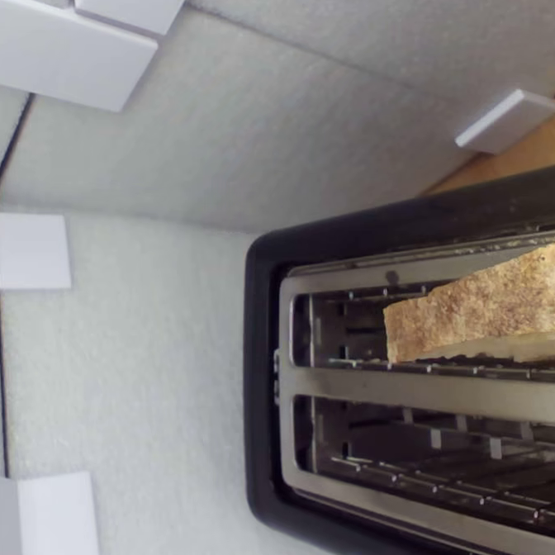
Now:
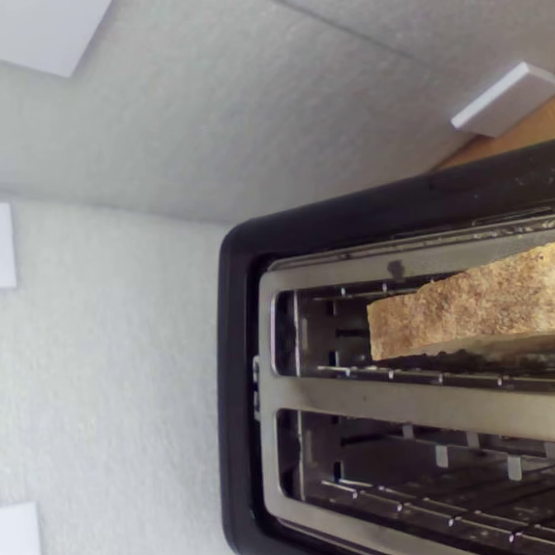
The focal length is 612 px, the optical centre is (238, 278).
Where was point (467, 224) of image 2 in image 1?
[450, 241]
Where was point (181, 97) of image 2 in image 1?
[213, 125]
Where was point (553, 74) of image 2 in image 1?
[548, 98]
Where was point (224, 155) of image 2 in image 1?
[250, 172]
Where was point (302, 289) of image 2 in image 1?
[317, 293]
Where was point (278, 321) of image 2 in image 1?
[296, 320]
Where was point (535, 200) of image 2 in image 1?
[502, 223]
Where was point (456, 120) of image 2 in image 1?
[459, 140]
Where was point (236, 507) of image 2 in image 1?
[258, 479]
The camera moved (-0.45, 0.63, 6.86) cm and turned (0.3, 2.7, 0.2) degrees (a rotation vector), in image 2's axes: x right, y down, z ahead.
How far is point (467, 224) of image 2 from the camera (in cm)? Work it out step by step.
Same point in image 1: (450, 241)
Lens distortion: small
Without the rotation = (450, 241) rotated by (-0.3, -2.7, -0.2) degrees = (418, 244)
Disparity in x = 418 - 467 = -49 px
Pixels from centre = 418 - 238 = 180 px
Depth = (focal length × move right - pixels from centre × move ahead) / disparity = (612 × (-0.45) - 180 × 6.86) / (-49) = (-275.4 - 1234.8) / (-49) = -1510.2 / (-49) = 30.8 cm
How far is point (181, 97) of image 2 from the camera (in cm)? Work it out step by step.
Same point in image 1: (213, 125)
Lens distortion: small
Without the rotation = (213, 125) rotated by (-0.3, -2.7, -0.2) degrees = (184, 128)
Disparity in y = 128 - 97 = 31 px
Pixels from centre = 128 - 278 = -150 px
Depth = (focal length × move down - pixels from centre × move ahead) / disparity = (612 × 0.63 - (-150) × 6.86) / 31 = (385.56 - (-1029)) / 31 = 1414.56 / 31 = 45.6 cm
